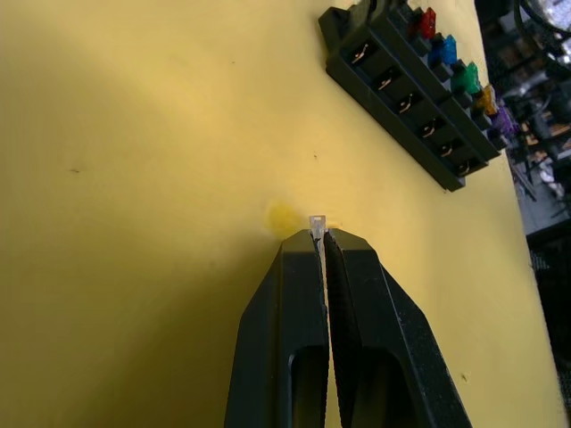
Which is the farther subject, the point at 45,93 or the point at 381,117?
the point at 381,117

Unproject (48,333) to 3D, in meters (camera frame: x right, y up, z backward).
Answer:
(-0.042, -0.022, -0.063)

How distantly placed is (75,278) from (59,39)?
57mm

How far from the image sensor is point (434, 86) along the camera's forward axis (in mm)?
153

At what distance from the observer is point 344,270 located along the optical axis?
0.073m

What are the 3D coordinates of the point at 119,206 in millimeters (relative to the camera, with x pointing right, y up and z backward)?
(-36, 1, -78)

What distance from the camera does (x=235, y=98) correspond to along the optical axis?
112 millimetres

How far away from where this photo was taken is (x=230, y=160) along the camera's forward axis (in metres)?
0.101

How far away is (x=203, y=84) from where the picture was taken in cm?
10.6

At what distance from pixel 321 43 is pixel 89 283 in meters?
0.141

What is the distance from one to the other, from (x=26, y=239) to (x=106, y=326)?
0.073 feet

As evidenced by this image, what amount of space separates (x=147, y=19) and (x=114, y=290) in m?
0.078

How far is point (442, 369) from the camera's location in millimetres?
58

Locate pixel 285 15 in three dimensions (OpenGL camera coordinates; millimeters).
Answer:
(1, 83, -149)

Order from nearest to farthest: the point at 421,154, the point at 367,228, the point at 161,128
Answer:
the point at 161,128 → the point at 367,228 → the point at 421,154

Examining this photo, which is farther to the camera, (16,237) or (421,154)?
(421,154)

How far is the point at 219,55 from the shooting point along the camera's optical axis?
0.375 ft

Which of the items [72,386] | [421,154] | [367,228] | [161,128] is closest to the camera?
[72,386]

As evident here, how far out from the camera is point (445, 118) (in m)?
0.160

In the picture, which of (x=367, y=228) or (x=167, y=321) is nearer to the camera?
(x=167, y=321)

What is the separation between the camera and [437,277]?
0.148m

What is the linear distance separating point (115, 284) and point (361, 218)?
8.7 cm

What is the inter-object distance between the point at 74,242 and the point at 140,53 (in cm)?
5.5
